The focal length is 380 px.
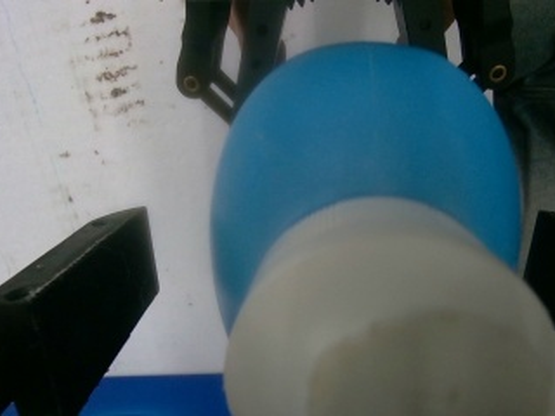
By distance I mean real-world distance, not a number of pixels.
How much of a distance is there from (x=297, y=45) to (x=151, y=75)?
0.096 meters

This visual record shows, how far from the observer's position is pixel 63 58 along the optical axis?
0.829 feet

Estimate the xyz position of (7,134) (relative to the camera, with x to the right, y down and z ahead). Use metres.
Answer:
(-0.187, -0.051, 0.272)

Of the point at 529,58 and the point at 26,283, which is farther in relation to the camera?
the point at 529,58

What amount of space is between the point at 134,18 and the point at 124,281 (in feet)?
0.699

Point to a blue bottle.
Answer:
(366, 148)

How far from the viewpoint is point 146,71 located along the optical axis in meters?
0.249

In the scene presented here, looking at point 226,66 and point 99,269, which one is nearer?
point 99,269

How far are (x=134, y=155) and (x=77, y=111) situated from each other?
0.047 metres

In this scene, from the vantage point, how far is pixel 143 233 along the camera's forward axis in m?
0.094

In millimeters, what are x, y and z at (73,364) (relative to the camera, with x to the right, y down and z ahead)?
(-36, 28, 69)

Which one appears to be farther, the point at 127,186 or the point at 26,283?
the point at 127,186

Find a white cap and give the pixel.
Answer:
(392,319)

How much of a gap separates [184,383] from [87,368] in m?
0.252

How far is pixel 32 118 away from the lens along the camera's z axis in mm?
266

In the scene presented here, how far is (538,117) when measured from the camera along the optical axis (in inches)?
13.69

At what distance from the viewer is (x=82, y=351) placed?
0.236ft

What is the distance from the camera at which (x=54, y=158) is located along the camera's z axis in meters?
0.272

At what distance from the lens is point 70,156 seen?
27.1 cm
